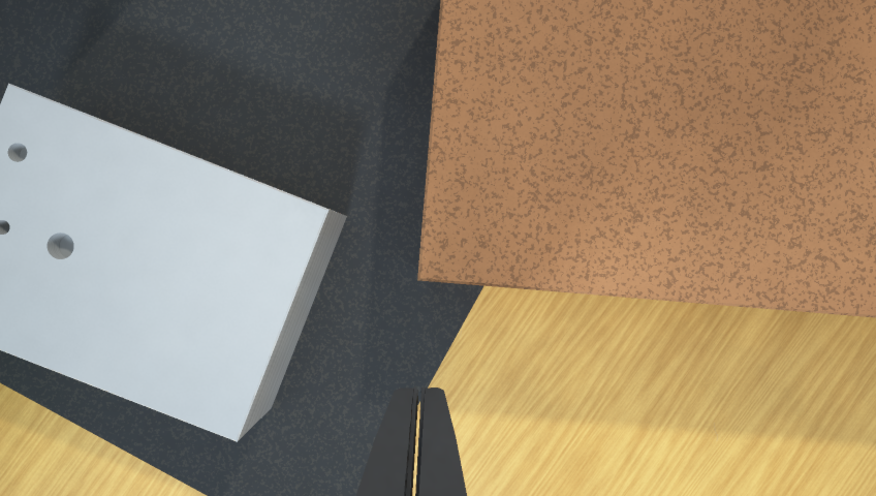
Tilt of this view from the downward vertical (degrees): 1 deg
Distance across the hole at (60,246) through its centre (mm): 9 mm
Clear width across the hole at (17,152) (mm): 6 mm
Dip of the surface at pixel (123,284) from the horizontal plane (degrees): 0 deg
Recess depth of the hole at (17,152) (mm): 4 mm
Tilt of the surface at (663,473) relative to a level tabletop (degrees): 0 deg
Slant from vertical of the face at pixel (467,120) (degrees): 90 deg
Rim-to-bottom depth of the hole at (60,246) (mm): 5 mm
